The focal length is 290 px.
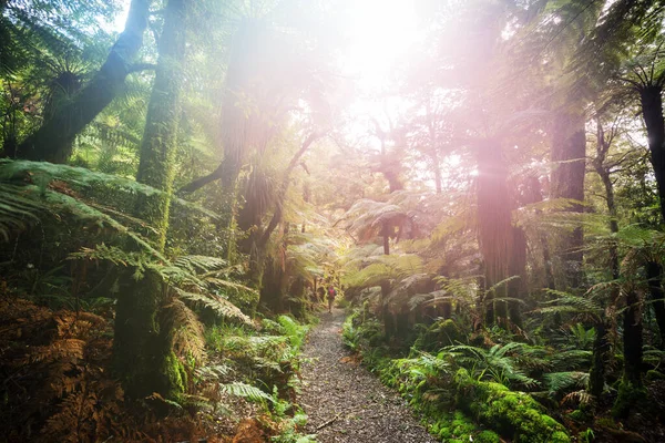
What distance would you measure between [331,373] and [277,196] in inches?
213

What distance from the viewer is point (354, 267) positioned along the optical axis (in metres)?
9.19

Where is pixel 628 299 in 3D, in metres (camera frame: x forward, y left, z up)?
(3.34, -3.42, -0.90)

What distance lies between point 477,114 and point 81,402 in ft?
20.6

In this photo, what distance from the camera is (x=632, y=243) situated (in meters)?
3.21

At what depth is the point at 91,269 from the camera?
4.83 m

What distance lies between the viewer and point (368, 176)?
16.2 m

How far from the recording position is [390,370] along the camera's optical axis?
6.25m

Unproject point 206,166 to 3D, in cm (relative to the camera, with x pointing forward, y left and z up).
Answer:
(744, 323, 141)

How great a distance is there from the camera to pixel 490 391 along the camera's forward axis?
3.88 meters

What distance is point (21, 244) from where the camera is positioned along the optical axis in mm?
3564

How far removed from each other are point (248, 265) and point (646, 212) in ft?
31.8

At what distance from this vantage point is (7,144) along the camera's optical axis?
138 inches

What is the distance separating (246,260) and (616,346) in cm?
740

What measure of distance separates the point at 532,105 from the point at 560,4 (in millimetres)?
1944

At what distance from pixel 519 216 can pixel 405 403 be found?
4.11 meters

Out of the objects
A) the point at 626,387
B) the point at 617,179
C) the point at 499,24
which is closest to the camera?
the point at 626,387

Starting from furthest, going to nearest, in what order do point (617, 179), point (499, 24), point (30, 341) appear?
1. point (617, 179)
2. point (499, 24)
3. point (30, 341)

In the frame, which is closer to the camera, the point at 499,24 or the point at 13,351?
the point at 13,351

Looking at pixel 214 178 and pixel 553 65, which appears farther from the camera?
pixel 214 178

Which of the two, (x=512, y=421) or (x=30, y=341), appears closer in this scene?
(x=30, y=341)

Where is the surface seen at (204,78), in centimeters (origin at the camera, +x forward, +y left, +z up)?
(550, 243, 273)

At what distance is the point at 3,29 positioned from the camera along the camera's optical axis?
3.62 metres
